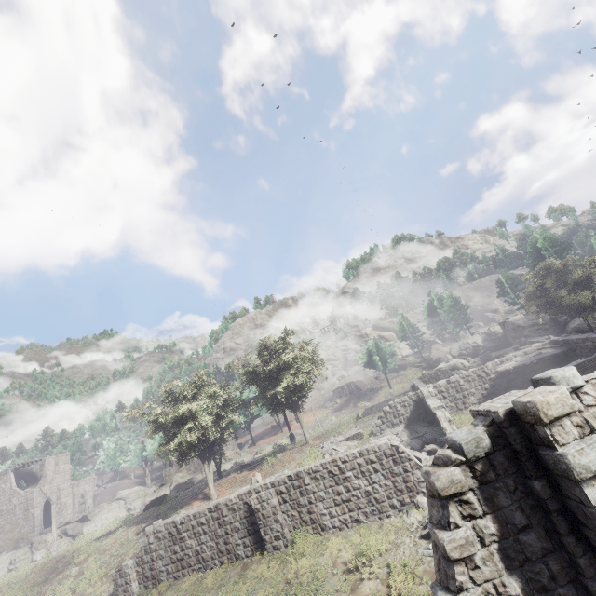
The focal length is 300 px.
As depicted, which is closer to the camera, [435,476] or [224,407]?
[435,476]

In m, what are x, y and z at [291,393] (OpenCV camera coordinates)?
(-0.55, 8.71, 27.19)

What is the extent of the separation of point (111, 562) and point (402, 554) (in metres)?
23.0

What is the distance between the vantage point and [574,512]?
18.3ft

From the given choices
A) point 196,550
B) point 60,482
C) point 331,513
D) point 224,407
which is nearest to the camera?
point 331,513

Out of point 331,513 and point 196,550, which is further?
point 196,550

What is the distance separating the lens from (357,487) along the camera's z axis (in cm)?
1436

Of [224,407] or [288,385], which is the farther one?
[224,407]

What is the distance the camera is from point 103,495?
2446 inches

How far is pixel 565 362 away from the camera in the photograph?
800 inches

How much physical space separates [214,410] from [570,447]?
85.8 ft

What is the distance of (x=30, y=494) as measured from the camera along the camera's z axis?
4375 cm

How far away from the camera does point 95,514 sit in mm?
41375

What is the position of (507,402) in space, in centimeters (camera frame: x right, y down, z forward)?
(474, 236, 673)

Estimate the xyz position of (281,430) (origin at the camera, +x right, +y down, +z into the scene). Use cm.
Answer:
(-314, 2554, 5734)

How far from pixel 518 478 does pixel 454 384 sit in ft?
58.2

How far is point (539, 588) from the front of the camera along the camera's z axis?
18.5 feet

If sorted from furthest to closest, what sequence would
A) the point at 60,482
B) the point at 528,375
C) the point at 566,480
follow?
1. the point at 60,482
2. the point at 528,375
3. the point at 566,480

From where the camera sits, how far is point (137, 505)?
1628 inches

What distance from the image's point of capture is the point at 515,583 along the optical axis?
568 cm

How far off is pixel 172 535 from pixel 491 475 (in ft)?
58.5

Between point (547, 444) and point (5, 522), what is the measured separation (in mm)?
67249

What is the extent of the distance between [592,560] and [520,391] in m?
3.10
